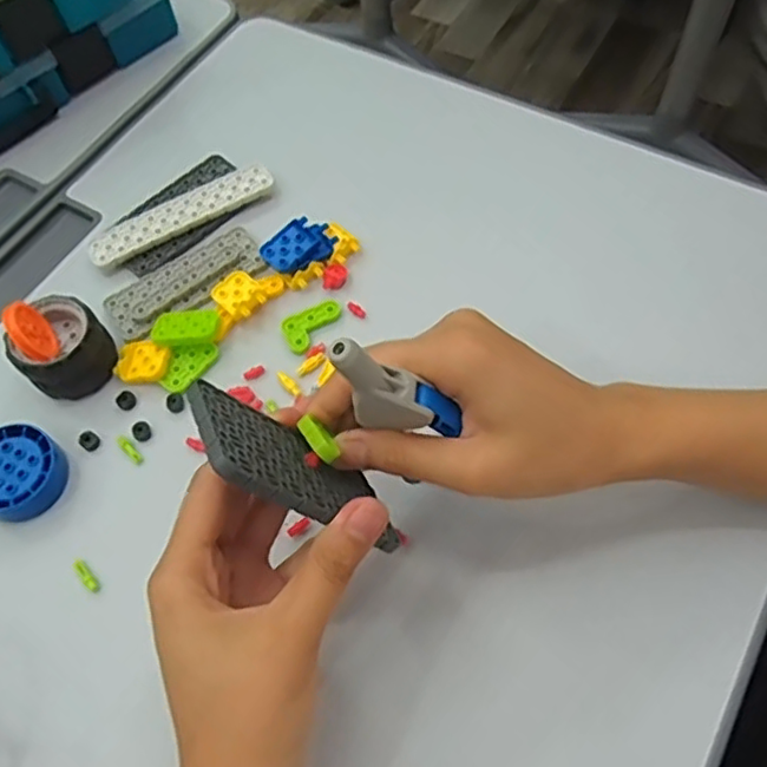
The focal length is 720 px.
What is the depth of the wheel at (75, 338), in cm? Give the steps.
Edges: (28, 303), (107, 381)
Physical size: about 6.3 cm
Size in pixels = sqrt((107 - 28)^2 + (381 - 303)^2) = 111 px
Distance = focal length * physical size / size in pixels = 720 * 6.3 / 111 = 40.9 cm
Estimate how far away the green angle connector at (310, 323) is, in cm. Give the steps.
Edges: (335, 300), (288, 347)
Physical size: about 3.9 cm
Size in pixels = sqrt((335 - 288)^2 + (347 - 300)^2) = 66 px
Distance = focal length * physical size / size in pixels = 720 * 3.9 / 66 = 42.5 cm
